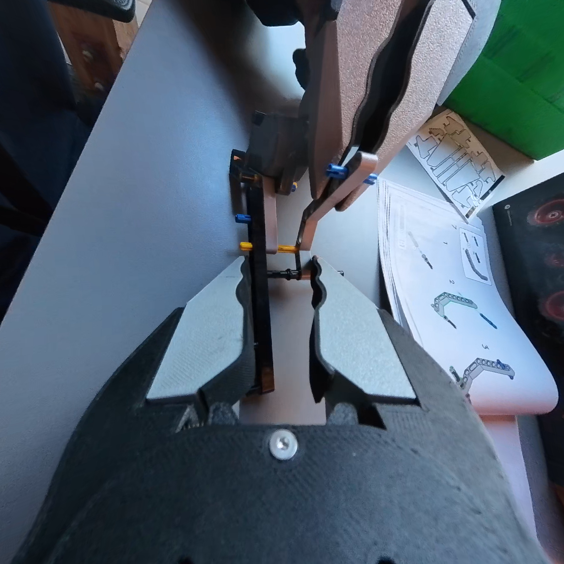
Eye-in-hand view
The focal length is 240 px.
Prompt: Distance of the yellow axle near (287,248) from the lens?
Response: 14.7 centimeters

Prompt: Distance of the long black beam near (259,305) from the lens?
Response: 13.2 centimeters

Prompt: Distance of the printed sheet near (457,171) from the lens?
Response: 25.8 centimeters

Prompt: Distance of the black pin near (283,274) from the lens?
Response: 14.3 centimeters

